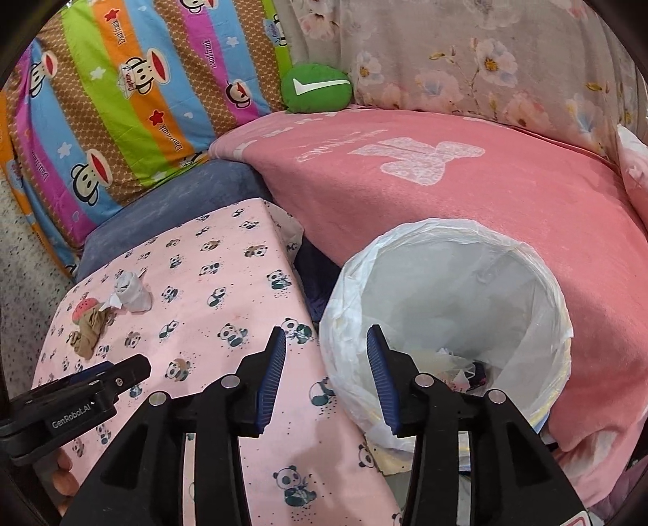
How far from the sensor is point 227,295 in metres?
0.302

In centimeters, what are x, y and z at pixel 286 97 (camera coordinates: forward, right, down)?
(102.8, -19.6, -87.6)

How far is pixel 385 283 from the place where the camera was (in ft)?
1.013

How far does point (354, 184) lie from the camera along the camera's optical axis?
0.402 metres

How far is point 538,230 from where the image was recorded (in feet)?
0.771

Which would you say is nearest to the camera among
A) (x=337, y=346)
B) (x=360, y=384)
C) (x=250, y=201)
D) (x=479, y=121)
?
(x=360, y=384)

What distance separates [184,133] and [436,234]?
3.477ft

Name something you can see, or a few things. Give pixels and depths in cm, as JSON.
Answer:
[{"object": "bin", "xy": [446, 308], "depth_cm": 34.8}, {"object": "rubbish", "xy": [461, 363], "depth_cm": 34.3}]

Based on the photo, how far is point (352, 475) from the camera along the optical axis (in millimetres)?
138

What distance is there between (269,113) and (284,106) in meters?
0.104

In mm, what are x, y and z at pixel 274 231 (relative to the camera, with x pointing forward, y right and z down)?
(408, -84, -68)

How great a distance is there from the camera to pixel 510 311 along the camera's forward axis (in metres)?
0.258

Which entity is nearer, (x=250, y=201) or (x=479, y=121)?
(x=250, y=201)

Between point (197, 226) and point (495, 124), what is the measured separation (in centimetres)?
97.8

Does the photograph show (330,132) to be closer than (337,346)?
No

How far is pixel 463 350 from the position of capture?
0.357 m

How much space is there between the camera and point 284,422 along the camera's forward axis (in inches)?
7.00

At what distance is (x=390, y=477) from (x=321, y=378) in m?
0.115
